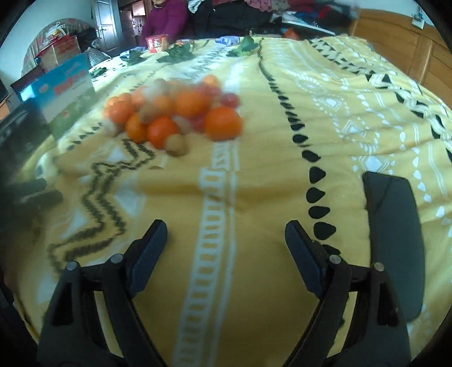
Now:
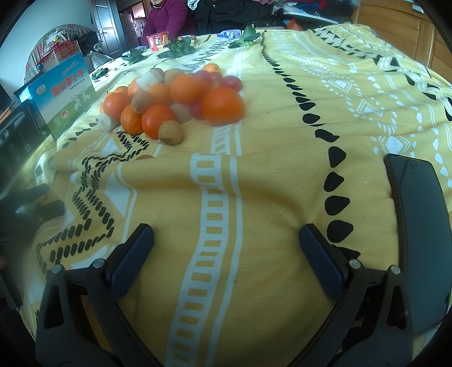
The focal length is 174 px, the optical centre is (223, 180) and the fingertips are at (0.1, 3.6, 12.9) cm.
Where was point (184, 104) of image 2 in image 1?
[186, 118]
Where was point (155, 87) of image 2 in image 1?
[160, 99]
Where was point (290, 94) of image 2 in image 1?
[283, 113]
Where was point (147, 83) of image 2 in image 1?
[152, 94]
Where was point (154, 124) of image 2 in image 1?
[159, 136]
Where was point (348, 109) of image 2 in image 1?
[334, 129]
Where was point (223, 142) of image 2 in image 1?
[223, 158]
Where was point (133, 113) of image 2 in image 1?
[139, 123]
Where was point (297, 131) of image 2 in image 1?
[287, 151]
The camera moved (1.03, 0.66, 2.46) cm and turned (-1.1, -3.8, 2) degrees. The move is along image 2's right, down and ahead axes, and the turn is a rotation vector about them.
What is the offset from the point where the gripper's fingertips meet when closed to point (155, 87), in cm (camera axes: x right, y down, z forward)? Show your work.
Match in image 1: (160, 99)
Lens distortion: too large to triangulate
Estimated depth ~ 18.4 cm
Right of the camera ~ -8.5 cm
Down from the camera ~ -11.7 cm
From the fingertips = (right, down, depth) - fingertips = (-8.5, -11.7, 18.4) - (0.1, 3.6, 12.9) = (-8.6, -15.3, 5.5) cm
Between the fingers? no
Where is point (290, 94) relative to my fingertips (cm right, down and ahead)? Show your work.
Match in image 1: (283, 113)
Lens distortion: too large to triangulate
Estimated depth ~ 17.9 cm
Right of the camera ~ 8.1 cm
Down from the camera ~ -10.3 cm
From the fingertips = (right, down, depth) - fingertips = (8.1, -10.3, 17.9) - (0.1, 3.6, 12.9) = (8.0, -13.9, 5.0) cm
Between the fingers? no
